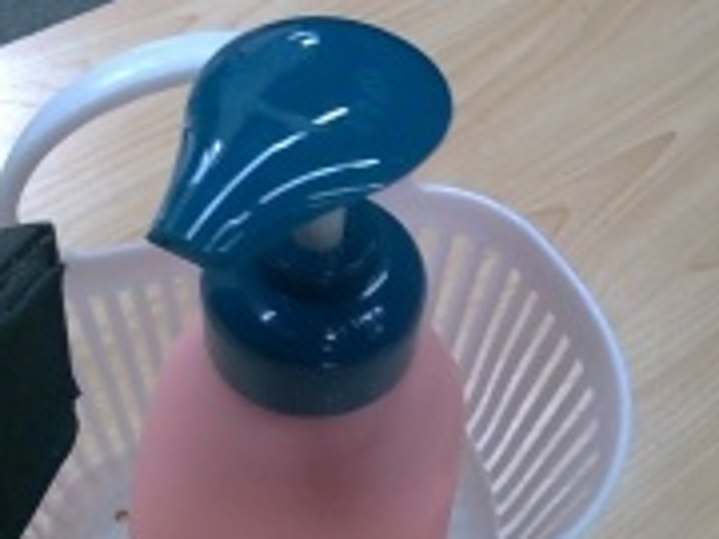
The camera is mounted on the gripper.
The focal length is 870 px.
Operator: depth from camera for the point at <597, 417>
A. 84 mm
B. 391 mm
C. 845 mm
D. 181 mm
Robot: D
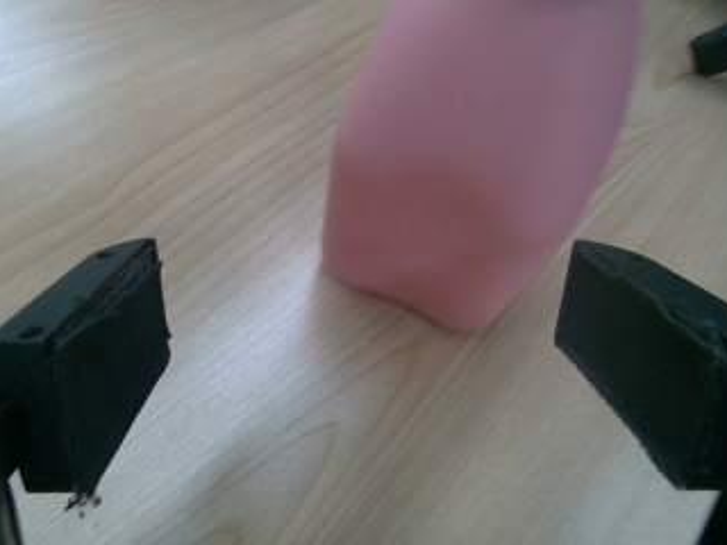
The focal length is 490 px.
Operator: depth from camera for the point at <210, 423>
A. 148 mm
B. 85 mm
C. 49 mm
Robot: A
